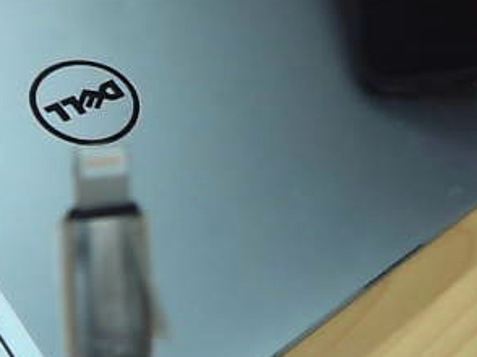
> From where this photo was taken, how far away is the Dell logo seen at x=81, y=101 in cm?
27.0 cm.
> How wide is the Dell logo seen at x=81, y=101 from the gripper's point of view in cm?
4.0 cm.
